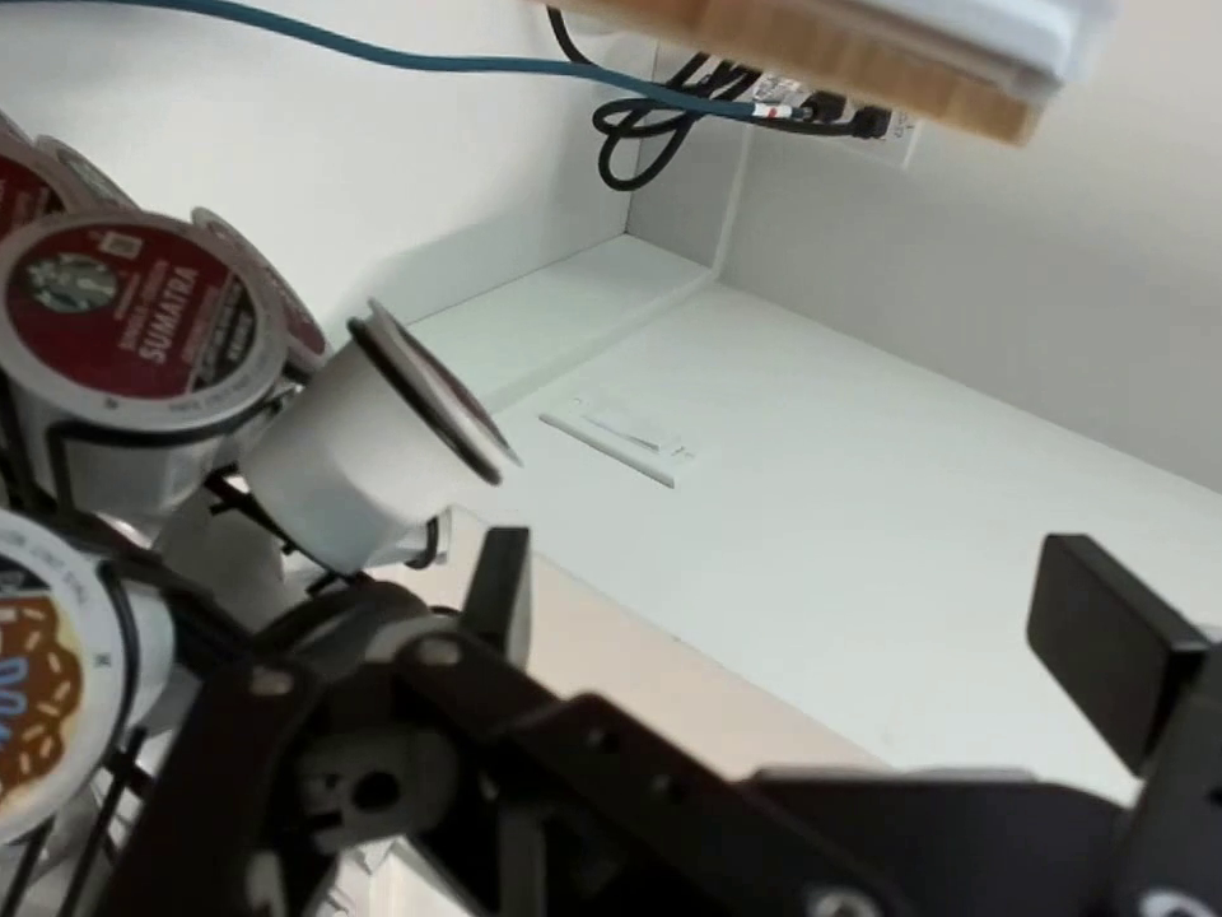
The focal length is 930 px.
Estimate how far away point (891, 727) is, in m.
0.49
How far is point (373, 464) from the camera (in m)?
0.19
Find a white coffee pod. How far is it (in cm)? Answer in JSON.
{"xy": [126, 313], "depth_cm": 16.6}
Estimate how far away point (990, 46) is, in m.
0.16
